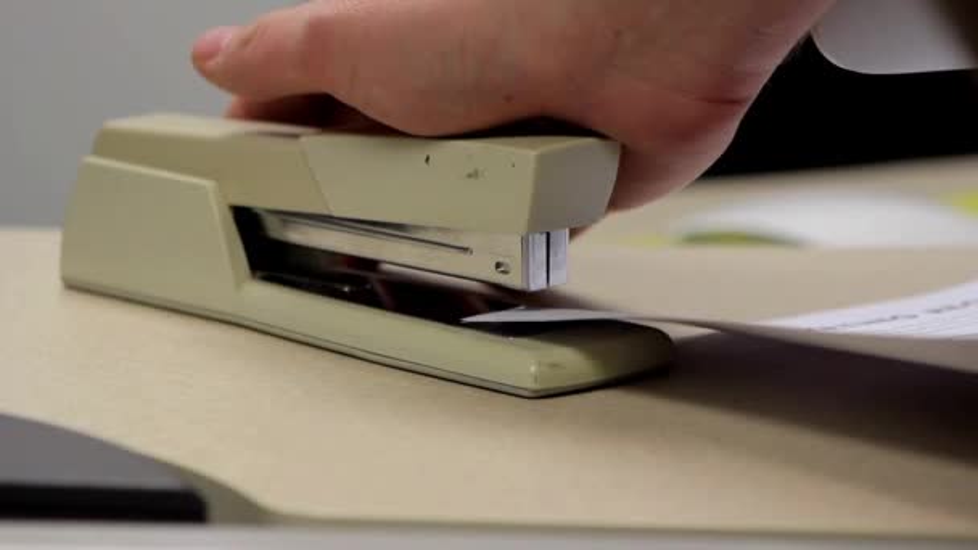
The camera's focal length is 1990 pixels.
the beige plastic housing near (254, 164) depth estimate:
561 mm
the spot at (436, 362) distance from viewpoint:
511 mm
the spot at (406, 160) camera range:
515 mm
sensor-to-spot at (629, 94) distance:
503 mm
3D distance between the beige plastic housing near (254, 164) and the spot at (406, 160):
64 mm
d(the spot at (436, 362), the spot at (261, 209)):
87 mm
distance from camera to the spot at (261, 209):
568 mm
